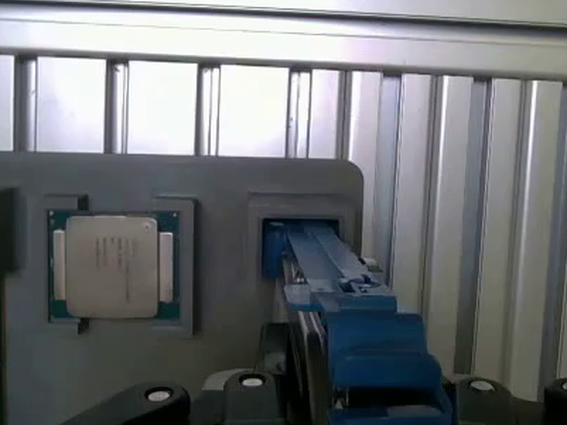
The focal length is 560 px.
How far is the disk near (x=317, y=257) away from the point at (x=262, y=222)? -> 5.5 centimeters
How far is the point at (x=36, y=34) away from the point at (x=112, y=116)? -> 4.7 centimeters
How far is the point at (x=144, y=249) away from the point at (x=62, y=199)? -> 3.9 centimeters
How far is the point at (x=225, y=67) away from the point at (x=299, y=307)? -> 13.5 centimeters
